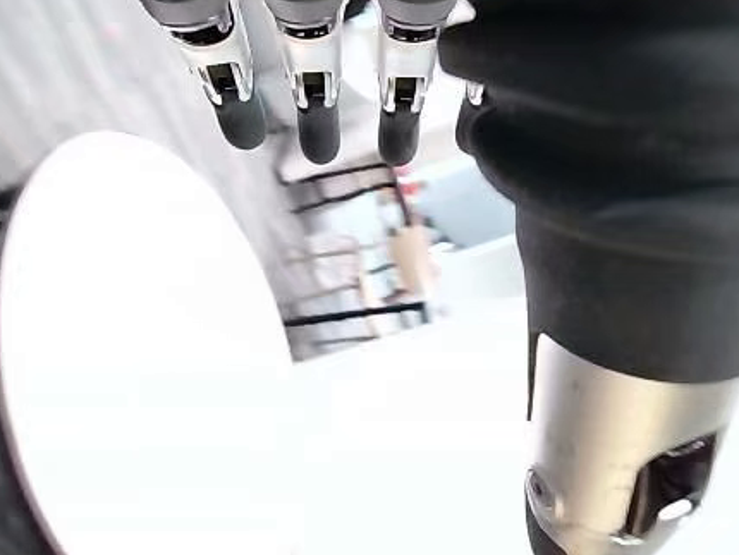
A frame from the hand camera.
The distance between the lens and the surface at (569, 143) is 2.5 in.
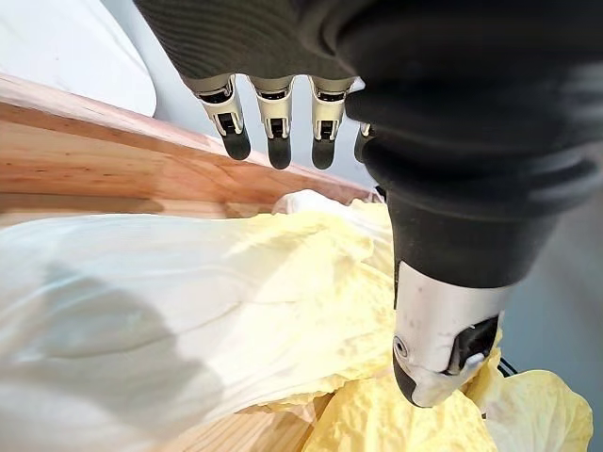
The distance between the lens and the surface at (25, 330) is 3.7 in.
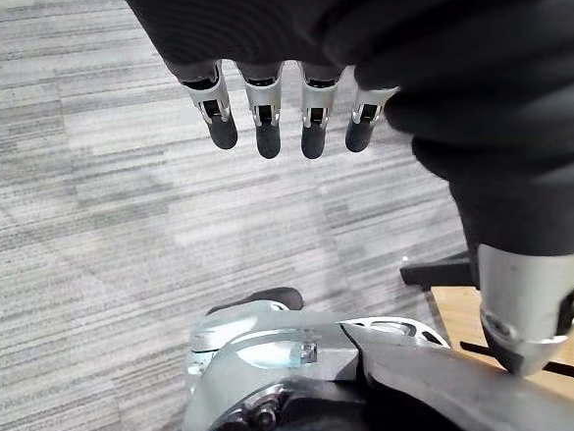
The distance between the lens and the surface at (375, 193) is 27.1 in.
